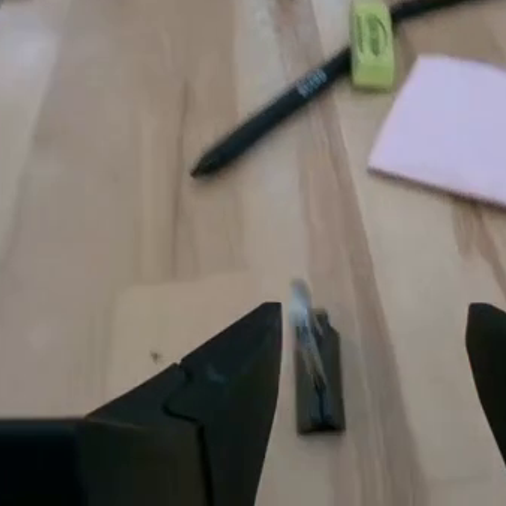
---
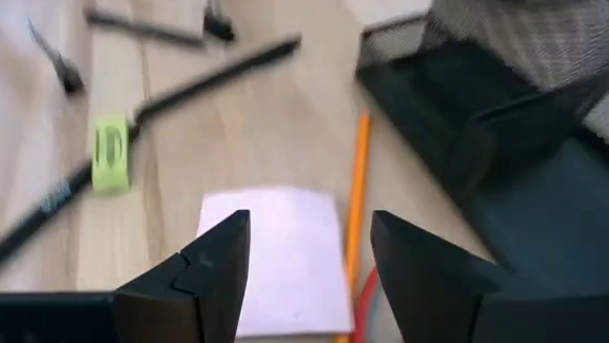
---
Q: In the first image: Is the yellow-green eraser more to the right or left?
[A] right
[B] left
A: A
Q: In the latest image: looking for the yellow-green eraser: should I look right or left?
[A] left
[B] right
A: A
